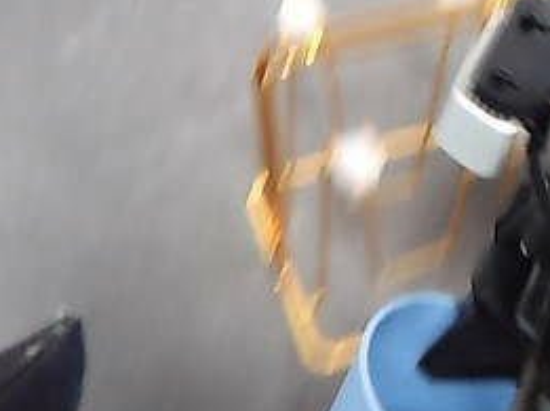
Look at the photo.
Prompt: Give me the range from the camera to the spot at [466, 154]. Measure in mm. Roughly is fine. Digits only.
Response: 323

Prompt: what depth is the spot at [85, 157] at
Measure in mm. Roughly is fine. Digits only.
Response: 631

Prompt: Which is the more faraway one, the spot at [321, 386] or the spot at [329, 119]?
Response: spot at [329, 119]

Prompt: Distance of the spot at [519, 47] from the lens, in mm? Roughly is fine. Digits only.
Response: 295

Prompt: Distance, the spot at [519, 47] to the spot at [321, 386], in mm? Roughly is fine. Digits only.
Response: 273

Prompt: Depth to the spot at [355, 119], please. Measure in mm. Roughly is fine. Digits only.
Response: 636

